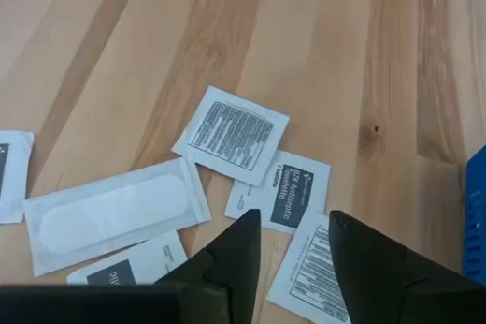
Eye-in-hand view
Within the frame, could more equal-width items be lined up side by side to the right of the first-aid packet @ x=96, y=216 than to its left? yes
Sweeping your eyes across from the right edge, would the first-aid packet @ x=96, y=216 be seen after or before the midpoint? after
